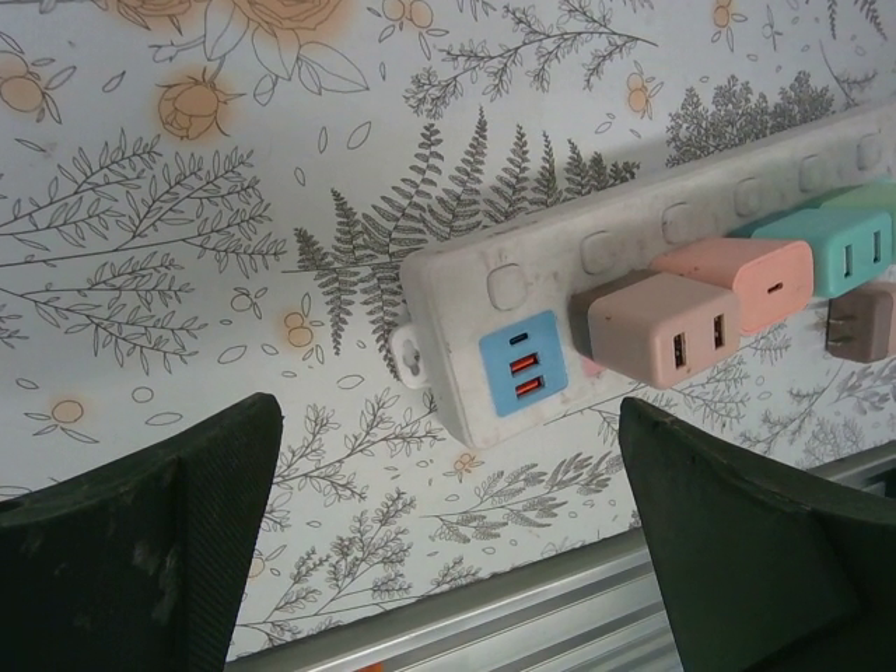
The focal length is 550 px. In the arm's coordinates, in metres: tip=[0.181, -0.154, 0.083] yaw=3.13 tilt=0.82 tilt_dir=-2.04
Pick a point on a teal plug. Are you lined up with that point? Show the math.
Teal plug: at (850, 241)
Going straight down, the gripper lands at: (368, 357)
Offset right in the picture: about 0.164 m
Offset up in the picture: about 0.044 m
Picture right, in the arm's axes = (cos(yaw), sin(yaw)) = (cos(3.13), sin(3.13)) = (-1.000, 0.012)
Picture up, in the arm's axes = (-sin(yaw), cos(yaw)) = (-0.012, -1.000)
Move = offset right * picture right + offset up * picture up = 0.164 * (-1.000, 0.012) + 0.044 * (-0.012, -1.000) = (-0.165, -0.042) m
New position = tip + move = (0.181, -0.154) + (-0.165, -0.042) = (0.016, -0.196) m
Length of the move = sqrt((-0.165)^2 + (-0.042)^2) = 0.170 m
Lined up (within 0.02 m)? 0.170 >= 0.02, so no
